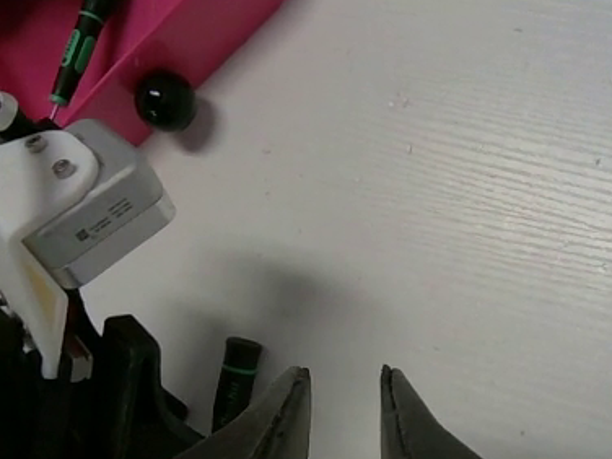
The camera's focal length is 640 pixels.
In camera coordinates, the matching screwdriver near (90, 12) has a depth of 33.7 cm.
To line the gripper up with the matching screwdriver near (90, 12), it needs to move 14.6 cm to the left.
